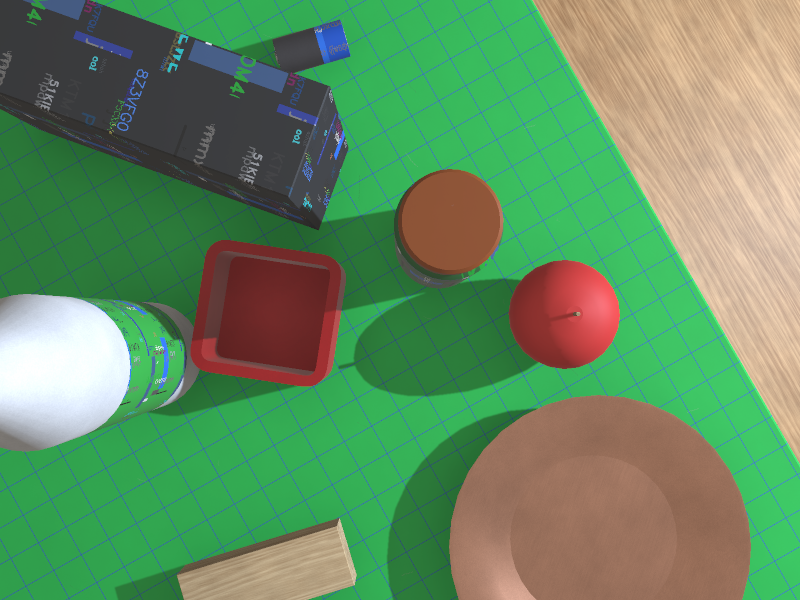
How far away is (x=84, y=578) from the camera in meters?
0.562

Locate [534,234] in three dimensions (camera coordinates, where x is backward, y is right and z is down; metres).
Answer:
(-0.568, 0.097, -0.047)

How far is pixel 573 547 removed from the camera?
0.559 m

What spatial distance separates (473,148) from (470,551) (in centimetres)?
28.5

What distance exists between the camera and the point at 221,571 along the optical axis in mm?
539

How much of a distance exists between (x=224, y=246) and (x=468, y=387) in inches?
7.78

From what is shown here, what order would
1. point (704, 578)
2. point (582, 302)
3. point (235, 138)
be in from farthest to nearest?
point (704, 578), point (582, 302), point (235, 138)

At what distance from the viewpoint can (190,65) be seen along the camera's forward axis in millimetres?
418

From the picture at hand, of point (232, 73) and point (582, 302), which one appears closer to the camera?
point (232, 73)

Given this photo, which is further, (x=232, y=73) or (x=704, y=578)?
(x=704, y=578)

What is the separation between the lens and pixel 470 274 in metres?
0.445

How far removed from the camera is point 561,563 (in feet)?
1.832

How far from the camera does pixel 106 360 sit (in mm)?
384

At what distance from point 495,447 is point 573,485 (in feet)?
0.220

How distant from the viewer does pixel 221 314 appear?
561 millimetres

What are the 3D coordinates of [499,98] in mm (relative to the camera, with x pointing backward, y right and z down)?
(-571, 72, -146)

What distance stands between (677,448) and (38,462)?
1.487 feet
